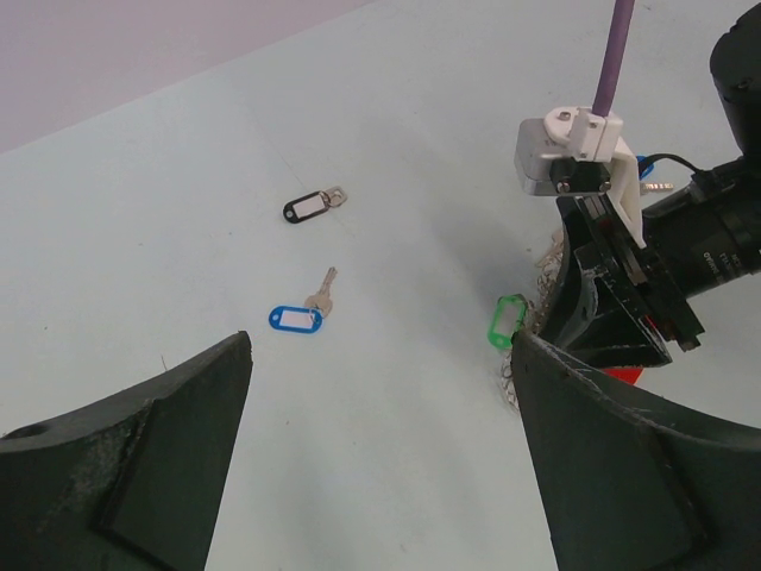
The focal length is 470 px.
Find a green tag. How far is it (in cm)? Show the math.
Pixel: (514, 306)
Endpoints: (493, 316), (521, 326)
Size in pixels = √((521 - 493)² + (326 - 316)²) = 30 px
Actual size ≈ 2.4 cm
Distance from the camera = focal length × actual size / size in pixels = 470 × 2.4 / 30 = 37.6 cm
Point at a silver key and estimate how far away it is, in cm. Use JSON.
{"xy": [321, 302], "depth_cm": 41.4}
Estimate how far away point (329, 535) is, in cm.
32.2
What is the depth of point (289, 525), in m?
0.328
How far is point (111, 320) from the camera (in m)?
0.427
